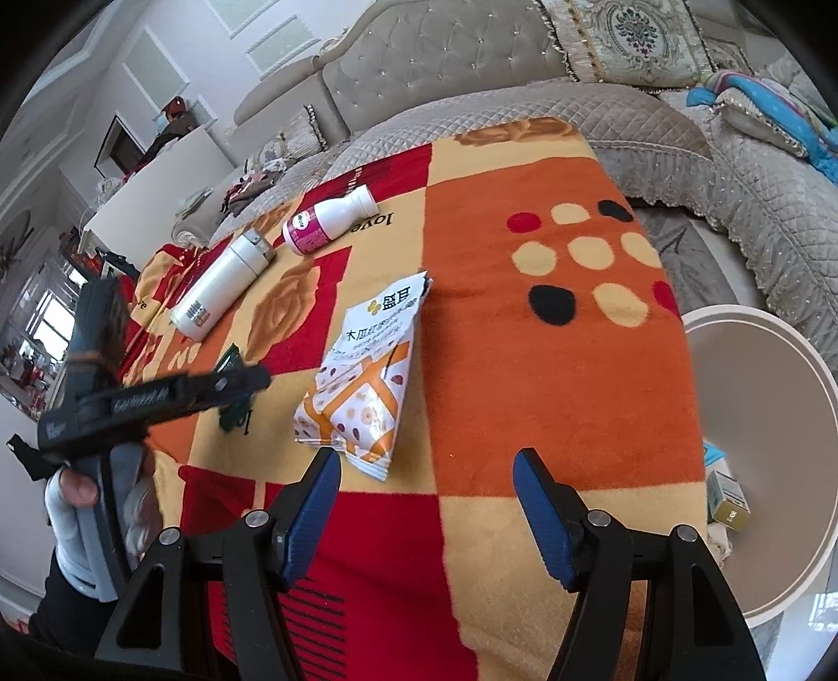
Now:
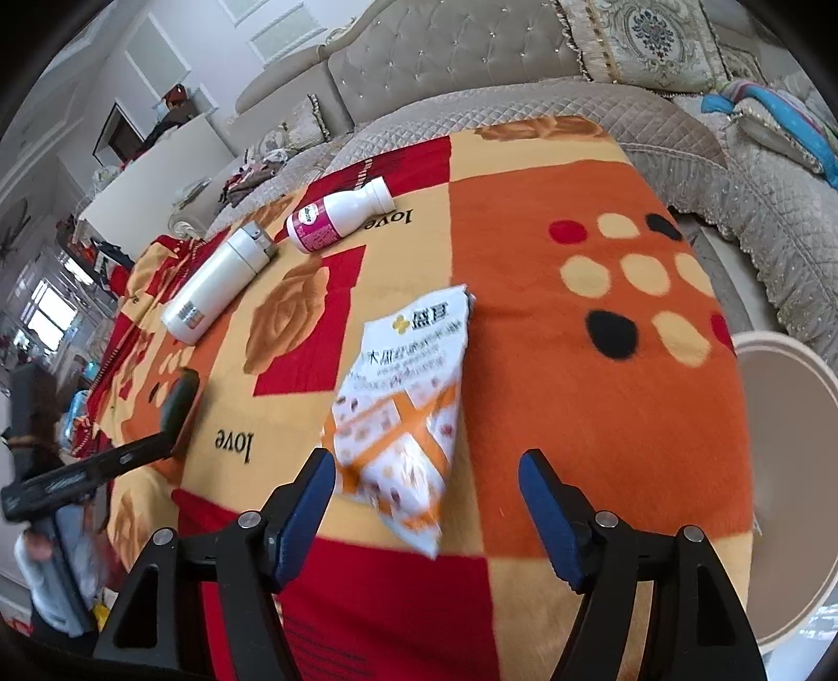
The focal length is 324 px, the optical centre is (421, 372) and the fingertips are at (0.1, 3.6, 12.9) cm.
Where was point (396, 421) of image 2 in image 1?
[359, 375]
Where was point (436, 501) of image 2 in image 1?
[386, 435]
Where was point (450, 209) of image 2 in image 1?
[425, 210]
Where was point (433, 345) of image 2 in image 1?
[394, 319]
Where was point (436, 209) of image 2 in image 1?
[413, 211]
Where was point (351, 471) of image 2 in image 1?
[324, 417]
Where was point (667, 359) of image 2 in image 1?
[604, 322]
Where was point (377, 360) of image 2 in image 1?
[354, 337]
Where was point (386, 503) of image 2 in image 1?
[350, 442]
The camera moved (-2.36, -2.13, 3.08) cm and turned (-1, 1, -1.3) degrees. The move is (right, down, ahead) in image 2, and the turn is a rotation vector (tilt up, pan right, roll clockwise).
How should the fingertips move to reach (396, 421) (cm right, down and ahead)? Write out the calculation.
In image 1: (359, 375)
Lens distortion: small
Corrected for the turn = (359, 375) rotated by (1, -1, 1.3) degrees = (353, 368)
Parallax in y = 368 - 421 = -53 px
Pixels from centre = 368 - 372 = -4 px
Depth = (focal length · move down - pixels from centre · move ahead) / parallax = (324 · (-2.13) - (-4) · 3.08) / (-53) = (-690.12 - (-12.32)) / (-53) = -677.8 / (-53) = 12.8 cm
Right of the camera = (x - centre x) · depth / focal length = (396 - 421) · 12.8 / 324 = -1.0 cm
Down from the camera = (y - centre y) · depth / focal length = (421 - 372) · 12.8 / 324 = 1.9 cm
Offset = (right, down, depth) - fingertips = (-1.0, 1.9, 12.8) - (0.1, 3.6, 12.9) = (-1.1, -1.7, -0.1) cm
Would the fingertips close on that exact spot? maybe
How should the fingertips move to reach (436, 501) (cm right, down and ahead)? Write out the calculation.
In image 1: (386, 435)
Lens distortion: small
Corrected for the turn = (386, 435) rotated by (1, -1, 1.3) degrees = (379, 428)
Parallax in y = 428 - 501 = -73 px
Pixels from centre = 428 - 372 = 56 px
Depth = (focal length · move down - pixels from centre · move ahead) / parallax = (324 · (-2.13) - 56 · 3.08) / (-73) = (-690.12 - 172.48) / (-73) = -862.6 / (-73) = 11.8 cm
Right of the camera ≈ 0.5 cm
Down from the camera ≈ 5.0 cm
Offset = (right, down, depth) - fingertips = (0.5, 5.0, 11.8) - (0.1, 3.6, 12.9) = (0.4, 1.4, -1.1) cm
Would the fingertips close on that exact spot? maybe
